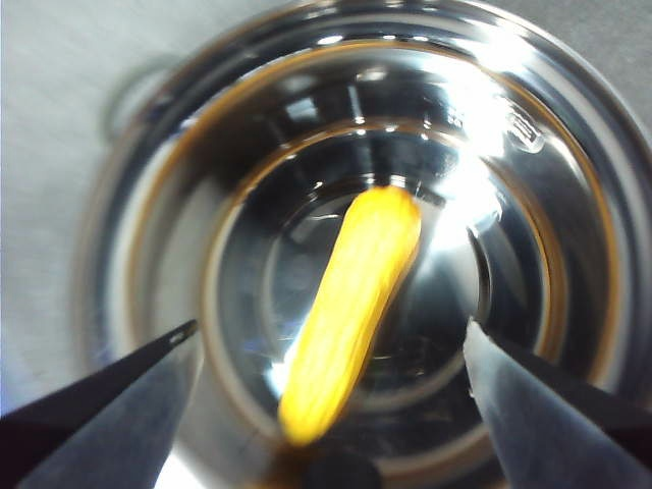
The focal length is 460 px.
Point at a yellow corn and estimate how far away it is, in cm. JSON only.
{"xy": [351, 306], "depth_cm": 21.7}
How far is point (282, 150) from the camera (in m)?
0.279
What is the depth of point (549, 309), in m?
0.234
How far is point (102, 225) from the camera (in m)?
0.210
